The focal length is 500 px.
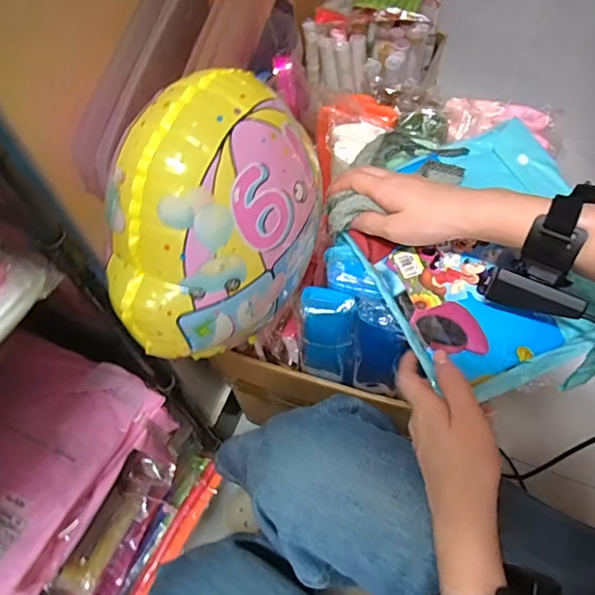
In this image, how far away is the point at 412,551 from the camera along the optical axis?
362 millimetres

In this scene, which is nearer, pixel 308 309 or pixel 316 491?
pixel 316 491

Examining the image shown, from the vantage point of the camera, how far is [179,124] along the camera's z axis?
12.29 inches

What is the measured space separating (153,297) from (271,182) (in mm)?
113

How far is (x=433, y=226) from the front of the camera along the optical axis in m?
0.397

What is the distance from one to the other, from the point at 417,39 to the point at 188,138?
0.501 meters

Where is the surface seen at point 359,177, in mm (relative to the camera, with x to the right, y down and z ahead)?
(55, -108, 446)

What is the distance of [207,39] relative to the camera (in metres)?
0.525

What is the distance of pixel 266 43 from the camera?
22.57 inches

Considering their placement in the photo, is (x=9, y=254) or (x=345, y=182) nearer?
(x=9, y=254)

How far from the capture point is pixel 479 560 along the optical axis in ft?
0.965

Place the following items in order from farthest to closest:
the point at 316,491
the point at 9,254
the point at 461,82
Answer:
the point at 461,82, the point at 316,491, the point at 9,254

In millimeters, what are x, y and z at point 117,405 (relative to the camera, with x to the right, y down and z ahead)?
(-186, 112, 512)

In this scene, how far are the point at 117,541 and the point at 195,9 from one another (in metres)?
0.582

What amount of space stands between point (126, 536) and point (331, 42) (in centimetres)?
69.1

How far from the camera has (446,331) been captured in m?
0.410

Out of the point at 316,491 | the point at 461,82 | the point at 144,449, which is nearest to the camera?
the point at 316,491

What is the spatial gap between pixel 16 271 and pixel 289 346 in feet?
1.037

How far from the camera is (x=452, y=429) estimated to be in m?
0.335

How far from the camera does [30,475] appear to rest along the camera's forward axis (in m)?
0.463

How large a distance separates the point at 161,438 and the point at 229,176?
33.6cm

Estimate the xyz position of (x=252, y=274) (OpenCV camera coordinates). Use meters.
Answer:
(-0.032, -0.017, 0.355)

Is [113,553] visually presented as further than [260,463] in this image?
Yes
